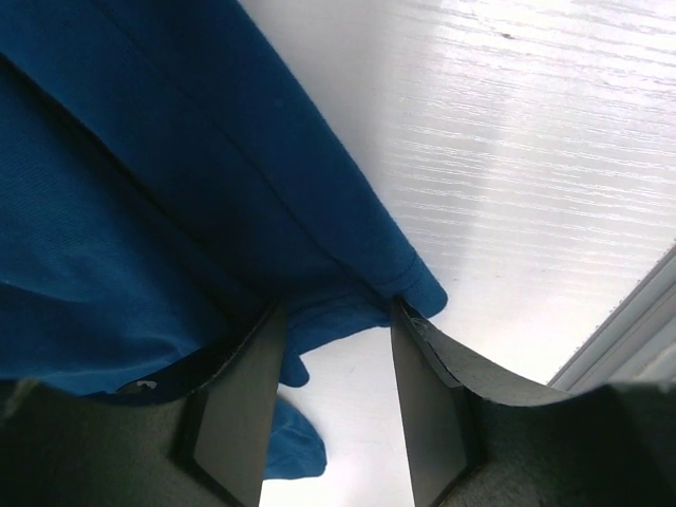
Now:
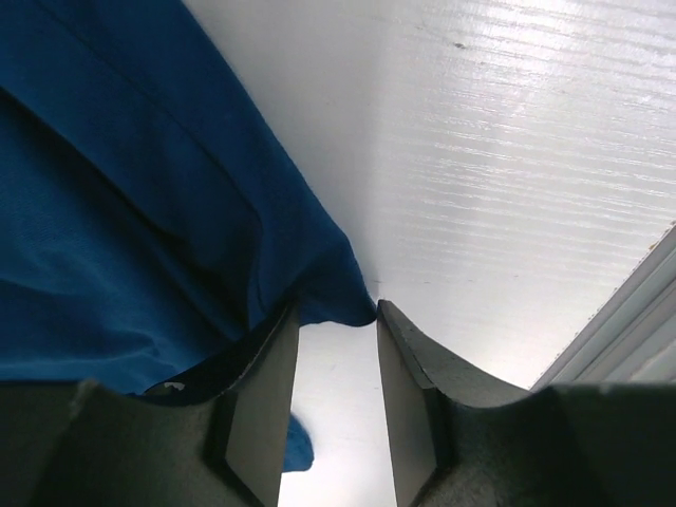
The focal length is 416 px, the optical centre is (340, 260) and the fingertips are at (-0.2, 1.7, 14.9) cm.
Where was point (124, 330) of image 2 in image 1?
[145, 336]
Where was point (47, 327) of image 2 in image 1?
[60, 338]
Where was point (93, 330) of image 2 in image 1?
[109, 338]
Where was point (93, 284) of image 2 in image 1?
[115, 289]
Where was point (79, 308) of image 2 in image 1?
[96, 316]
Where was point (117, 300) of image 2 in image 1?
[142, 305]
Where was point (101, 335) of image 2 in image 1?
[118, 343]
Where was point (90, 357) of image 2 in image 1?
[106, 367]
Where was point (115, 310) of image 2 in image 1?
[138, 315]
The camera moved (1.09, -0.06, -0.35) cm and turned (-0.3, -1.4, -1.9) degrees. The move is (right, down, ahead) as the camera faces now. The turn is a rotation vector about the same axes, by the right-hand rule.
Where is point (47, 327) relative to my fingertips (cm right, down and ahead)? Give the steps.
Match in image 1: (60, 338)
Lens distortion: small
Without the rotation = (60, 338) rotated by (0.3, 1.4, 1.9) degrees = (72, 326)
Parallax in x = 72 - 47 = 25 px
Pixels from centre = 72 - 340 = -268 px
Depth = (focal length * move right - pixels from centre * move ahead) / parallax = (416 * 1.09 - (-268) * (-0.35)) / 25 = (453.44 - 93.8) / 25 = 359.64 / 25 = 14.4 cm
Right of the camera ~ -10.3 cm
Down from the camera ~ 2.4 cm
From the fingertips = (right, down, depth) - fingertips = (-10.3, 2.4, 14.4) - (-0.2, 1.7, 14.9) = (-10.1, 0.7, -0.5) cm
Between the fingers? no
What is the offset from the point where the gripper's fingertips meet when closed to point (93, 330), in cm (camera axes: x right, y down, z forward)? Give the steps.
Match in image 1: (109, 338)
Lens distortion: small
Without the rotation = (109, 338) rotated by (0.3, 1.4, 1.9) degrees = (120, 327)
Parallax in x = 120 - 93 = 27 px
Pixels from centre = 120 - 340 = -220 px
Depth = (focal length * move right - pixels from centre * move ahead) / parallax = (416 * 1.09 - (-220) * (-0.35)) / 27 = (453.44 - 77) / 27 = 376.44 / 27 = 13.9 cm
Right of the camera ~ -8.4 cm
Down from the camera ~ 2.4 cm
From the fingertips = (right, down, depth) - fingertips = (-8.4, 2.4, 13.9) - (-0.2, 1.7, 14.9) = (-8.2, 0.7, -1.0) cm
Between the fingers? no
